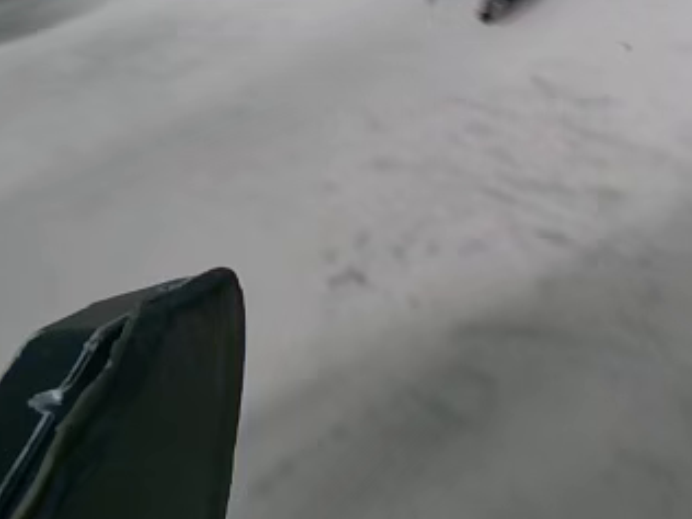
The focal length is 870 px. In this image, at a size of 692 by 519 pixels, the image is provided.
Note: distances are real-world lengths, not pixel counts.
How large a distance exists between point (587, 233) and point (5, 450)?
139 millimetres

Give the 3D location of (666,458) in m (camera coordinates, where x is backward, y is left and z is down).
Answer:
(-0.134, -0.051, 0.032)

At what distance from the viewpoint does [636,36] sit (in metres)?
0.241

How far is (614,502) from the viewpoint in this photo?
0.431 feet

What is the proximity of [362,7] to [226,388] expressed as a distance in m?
0.228

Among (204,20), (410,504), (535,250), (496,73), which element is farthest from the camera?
(204,20)

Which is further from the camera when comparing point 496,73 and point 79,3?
point 79,3

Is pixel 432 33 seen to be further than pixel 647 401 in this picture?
Yes

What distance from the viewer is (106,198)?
23.8 cm

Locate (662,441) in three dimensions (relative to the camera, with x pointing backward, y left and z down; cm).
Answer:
(-13.7, -5.1, 3.0)

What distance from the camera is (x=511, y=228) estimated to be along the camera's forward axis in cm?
18.8

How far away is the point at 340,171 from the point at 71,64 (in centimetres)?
14.2

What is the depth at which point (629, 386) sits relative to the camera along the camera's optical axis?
148mm

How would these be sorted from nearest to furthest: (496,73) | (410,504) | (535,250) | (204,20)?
(410,504), (535,250), (496,73), (204,20)

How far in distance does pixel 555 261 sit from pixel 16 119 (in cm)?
19.3

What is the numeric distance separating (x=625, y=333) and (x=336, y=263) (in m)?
0.066

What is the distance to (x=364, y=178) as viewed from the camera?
217mm

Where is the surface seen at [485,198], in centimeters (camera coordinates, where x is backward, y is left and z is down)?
(-19.9, -3.3, -1.4)

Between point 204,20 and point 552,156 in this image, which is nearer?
point 552,156

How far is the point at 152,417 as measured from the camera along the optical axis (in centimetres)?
7.6

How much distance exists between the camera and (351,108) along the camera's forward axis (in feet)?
0.806

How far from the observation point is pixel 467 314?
172mm

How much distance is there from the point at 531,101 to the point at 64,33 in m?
0.200
